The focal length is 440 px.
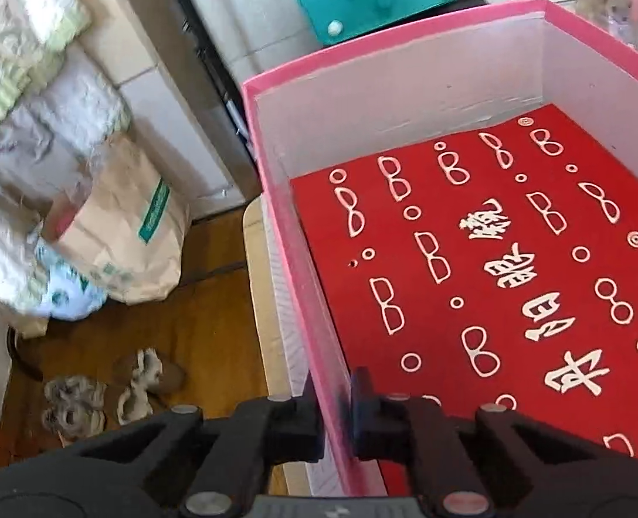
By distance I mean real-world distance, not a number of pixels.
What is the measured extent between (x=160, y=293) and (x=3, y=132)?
632mm

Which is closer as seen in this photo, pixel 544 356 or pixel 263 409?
pixel 263 409

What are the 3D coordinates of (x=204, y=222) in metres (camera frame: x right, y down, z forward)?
(-0.373, -0.119, 1.387)

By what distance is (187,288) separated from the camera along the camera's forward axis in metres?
1.257

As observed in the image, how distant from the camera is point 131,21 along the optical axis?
0.875m

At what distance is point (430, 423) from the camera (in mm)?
87

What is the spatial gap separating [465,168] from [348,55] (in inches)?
3.98

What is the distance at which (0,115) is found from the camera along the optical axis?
576 millimetres

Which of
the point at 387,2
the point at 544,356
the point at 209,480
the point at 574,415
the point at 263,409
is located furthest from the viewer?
the point at 387,2

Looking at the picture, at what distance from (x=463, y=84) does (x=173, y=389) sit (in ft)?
3.346

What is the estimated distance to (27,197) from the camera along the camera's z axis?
1130mm

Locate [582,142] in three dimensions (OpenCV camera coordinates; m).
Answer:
(0.173, -0.079, 0.244)

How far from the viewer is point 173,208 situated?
1.064 metres

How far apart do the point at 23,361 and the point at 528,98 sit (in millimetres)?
1516

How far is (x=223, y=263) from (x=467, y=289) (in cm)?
109.9

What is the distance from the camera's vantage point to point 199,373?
107.1 cm

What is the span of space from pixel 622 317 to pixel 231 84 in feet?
3.302

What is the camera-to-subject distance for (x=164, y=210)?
102.5 cm

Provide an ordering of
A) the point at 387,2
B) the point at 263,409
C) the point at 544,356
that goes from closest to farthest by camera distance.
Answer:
the point at 263,409 → the point at 544,356 → the point at 387,2

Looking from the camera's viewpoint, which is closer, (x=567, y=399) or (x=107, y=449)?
(x=107, y=449)

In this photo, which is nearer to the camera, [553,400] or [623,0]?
[553,400]

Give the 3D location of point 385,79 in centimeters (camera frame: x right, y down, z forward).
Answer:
(4.0, -11.0, 24.9)

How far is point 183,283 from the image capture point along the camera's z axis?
1255 mm
